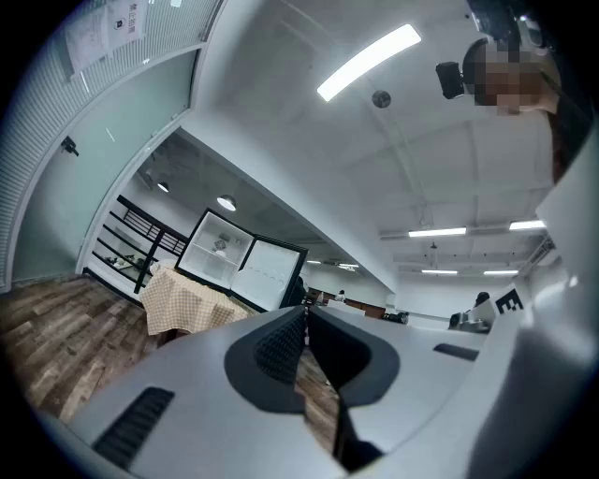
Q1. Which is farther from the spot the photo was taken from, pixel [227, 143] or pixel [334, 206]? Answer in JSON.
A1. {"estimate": "pixel [334, 206]"}

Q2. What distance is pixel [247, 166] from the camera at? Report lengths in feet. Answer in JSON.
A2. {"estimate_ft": 6.1}

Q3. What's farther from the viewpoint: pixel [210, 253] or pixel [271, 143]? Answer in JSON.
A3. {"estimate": "pixel [271, 143]"}

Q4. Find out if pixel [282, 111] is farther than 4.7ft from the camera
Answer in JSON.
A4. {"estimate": true}

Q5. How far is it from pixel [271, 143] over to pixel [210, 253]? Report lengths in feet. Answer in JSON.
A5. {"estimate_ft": 6.8}

